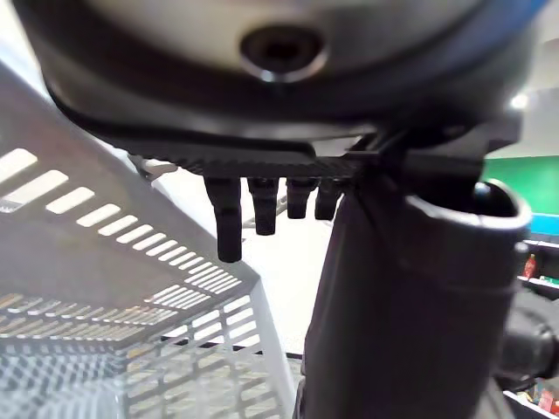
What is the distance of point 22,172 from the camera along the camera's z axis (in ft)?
0.297

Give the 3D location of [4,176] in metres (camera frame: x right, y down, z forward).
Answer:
(-0.100, -0.017, 0.089)

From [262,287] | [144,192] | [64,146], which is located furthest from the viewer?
[262,287]

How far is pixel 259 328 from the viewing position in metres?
0.256

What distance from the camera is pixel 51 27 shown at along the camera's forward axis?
37 mm

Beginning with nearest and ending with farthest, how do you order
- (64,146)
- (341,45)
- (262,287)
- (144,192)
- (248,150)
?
(341,45) → (248,150) → (64,146) → (144,192) → (262,287)

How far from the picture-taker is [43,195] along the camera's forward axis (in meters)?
0.105

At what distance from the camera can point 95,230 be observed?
0.135 metres

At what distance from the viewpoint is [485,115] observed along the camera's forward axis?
4.9cm

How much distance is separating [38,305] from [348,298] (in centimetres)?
21.5

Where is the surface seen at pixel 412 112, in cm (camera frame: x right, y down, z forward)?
(2.3, -2.1, 4.9)

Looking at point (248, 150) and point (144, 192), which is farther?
point (144, 192)

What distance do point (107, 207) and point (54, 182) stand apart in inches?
1.06

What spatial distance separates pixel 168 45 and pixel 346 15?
27 mm

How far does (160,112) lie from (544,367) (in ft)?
0.885

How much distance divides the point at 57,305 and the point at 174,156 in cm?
19.3

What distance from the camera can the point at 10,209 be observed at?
0.346 feet

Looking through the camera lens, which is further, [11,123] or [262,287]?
[262,287]

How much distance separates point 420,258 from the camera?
4.8 cm

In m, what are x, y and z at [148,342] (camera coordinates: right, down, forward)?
(-0.158, 0.130, 0.287)

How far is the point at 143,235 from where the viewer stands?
15.4 cm

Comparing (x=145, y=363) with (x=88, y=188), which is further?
(x=145, y=363)

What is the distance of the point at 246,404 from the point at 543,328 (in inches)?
9.79
